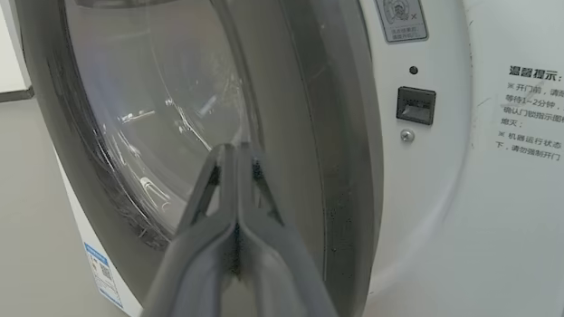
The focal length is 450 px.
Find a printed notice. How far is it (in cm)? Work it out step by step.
Location: (534, 101)
Endpoints: (527, 158), (544, 69)
Apparent size = √((544 - 527)² + (158 - 69)²) = 91 px
Physical size ≈ 4.8 cm
Depth = focal length × physical size / apparent size = 450 × 4.8 / 91 = 23.7 cm
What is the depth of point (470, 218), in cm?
26.9
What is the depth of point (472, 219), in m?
0.27
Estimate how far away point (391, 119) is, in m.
0.30
